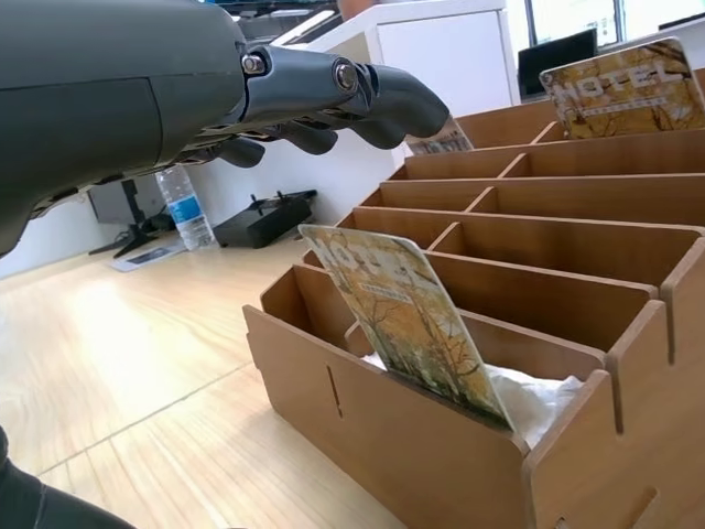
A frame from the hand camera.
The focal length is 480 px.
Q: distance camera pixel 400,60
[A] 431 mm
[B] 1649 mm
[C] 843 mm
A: [A]
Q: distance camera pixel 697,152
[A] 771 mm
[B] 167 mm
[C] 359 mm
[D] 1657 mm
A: [B]
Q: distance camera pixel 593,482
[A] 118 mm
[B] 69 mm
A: [A]
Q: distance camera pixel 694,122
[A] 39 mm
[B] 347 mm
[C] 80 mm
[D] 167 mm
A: [D]
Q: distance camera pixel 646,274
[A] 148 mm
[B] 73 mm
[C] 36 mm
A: [A]
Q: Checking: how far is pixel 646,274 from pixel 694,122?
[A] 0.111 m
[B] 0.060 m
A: [B]
